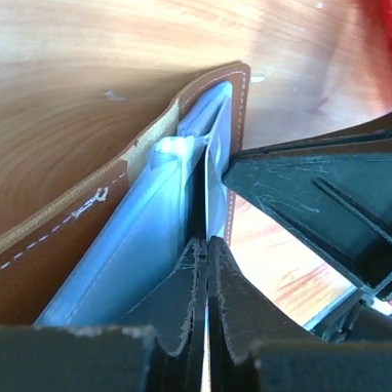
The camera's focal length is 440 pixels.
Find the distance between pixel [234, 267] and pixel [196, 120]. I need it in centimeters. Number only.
5.9
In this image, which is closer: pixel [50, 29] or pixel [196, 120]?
pixel [50, 29]
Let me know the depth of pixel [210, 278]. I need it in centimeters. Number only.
10.4
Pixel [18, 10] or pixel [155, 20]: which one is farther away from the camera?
pixel [155, 20]
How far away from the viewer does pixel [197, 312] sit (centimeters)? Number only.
8.5
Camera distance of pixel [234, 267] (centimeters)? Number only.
11.4
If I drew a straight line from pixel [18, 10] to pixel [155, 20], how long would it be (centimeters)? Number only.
4.5
